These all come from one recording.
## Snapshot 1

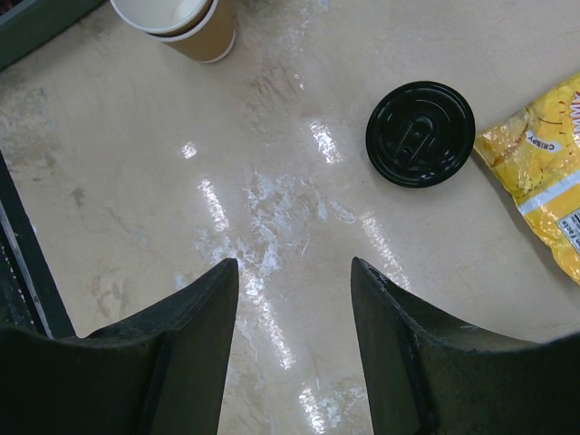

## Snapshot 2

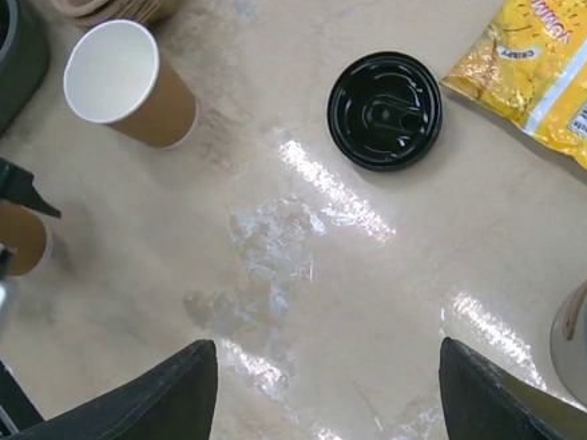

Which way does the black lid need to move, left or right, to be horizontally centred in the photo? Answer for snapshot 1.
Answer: left
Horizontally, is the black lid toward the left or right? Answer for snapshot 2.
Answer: right
